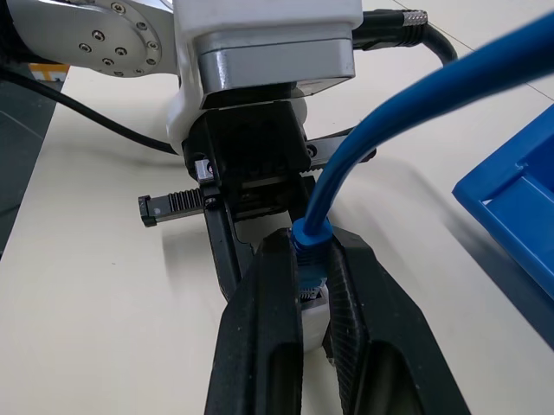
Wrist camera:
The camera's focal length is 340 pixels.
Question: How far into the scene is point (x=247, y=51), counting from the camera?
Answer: ~3.2 in

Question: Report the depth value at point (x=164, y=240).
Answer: ~6.9 in

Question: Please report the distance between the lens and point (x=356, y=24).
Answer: ~3.4 in

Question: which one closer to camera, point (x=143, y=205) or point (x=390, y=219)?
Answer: Point (x=143, y=205)

